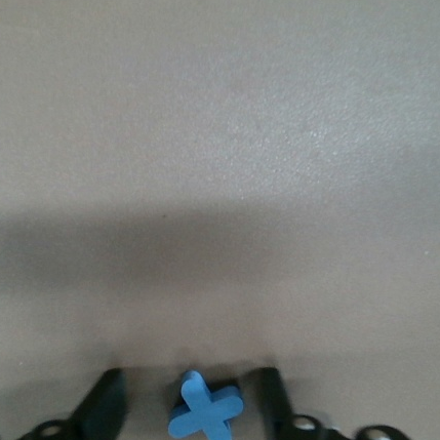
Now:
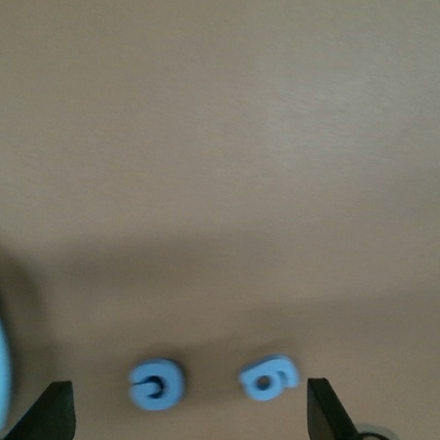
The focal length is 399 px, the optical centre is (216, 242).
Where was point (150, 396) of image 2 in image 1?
out of view
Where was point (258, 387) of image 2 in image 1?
out of view
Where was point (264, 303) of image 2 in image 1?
out of view
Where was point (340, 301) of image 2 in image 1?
out of view
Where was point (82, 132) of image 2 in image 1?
out of view
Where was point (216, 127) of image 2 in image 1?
out of view
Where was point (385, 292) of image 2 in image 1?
out of view
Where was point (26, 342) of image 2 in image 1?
out of view
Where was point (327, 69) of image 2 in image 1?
[60, 203]
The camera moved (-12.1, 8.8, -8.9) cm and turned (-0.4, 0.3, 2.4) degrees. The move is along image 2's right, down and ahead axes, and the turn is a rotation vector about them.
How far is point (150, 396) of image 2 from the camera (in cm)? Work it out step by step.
In image 1: out of view, so can't triangulate
Estimated depth: about 24.9 cm
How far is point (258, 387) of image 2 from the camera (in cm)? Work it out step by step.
In image 1: out of view, so can't triangulate
Estimated depth: about 25.0 cm
